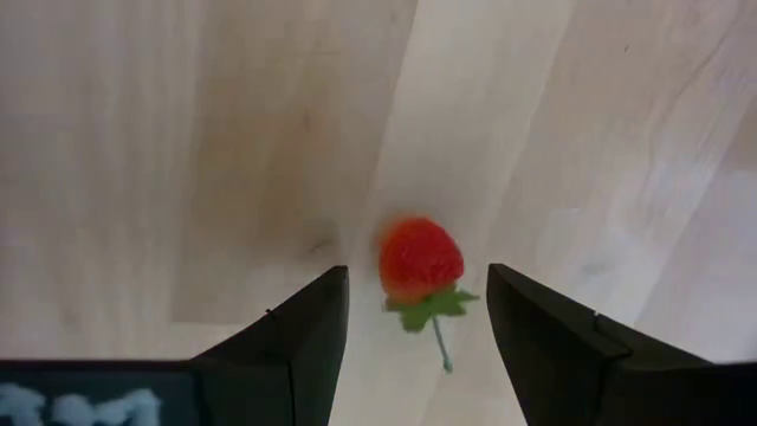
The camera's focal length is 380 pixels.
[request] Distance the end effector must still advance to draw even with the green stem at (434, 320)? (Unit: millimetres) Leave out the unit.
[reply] 21
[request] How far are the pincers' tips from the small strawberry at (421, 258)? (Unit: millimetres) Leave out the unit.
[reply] 8
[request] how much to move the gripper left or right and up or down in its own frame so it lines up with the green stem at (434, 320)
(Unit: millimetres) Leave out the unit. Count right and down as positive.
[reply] 9, 28
